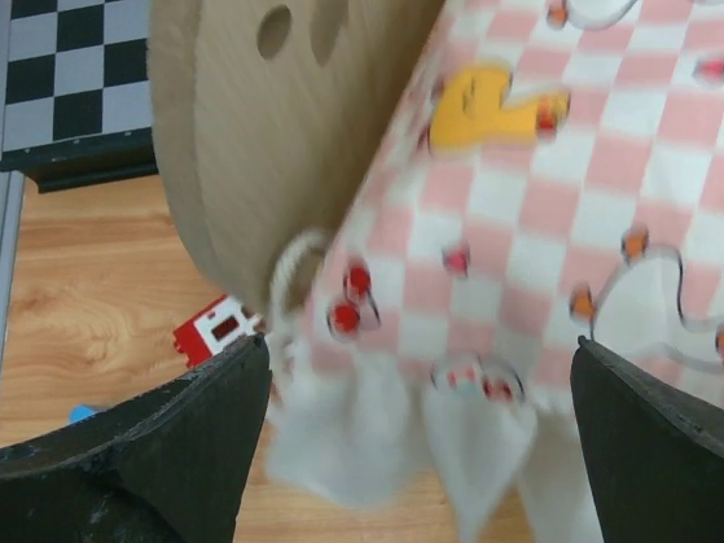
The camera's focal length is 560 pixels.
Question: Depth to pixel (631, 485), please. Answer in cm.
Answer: ~10.0 cm

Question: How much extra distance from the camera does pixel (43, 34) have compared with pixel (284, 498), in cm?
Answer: ~8.6 cm

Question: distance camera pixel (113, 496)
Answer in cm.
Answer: ~7.6 cm

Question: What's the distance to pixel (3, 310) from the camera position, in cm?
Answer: ~43.4 cm

